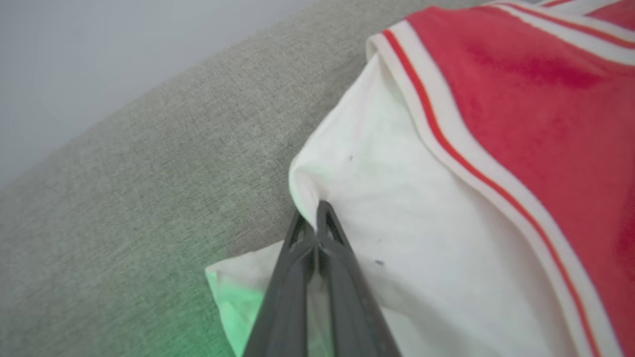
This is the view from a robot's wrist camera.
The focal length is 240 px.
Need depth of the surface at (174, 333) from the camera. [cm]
Estimated at 11 centimeters.
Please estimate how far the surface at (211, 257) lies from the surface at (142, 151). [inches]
approx 3 inches
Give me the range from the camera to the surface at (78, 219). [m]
Its depth is about 0.12 meters.
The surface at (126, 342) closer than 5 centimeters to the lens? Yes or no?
No.
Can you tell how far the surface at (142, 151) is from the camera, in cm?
Its depth is about 14 centimeters.
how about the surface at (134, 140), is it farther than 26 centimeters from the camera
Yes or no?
No.
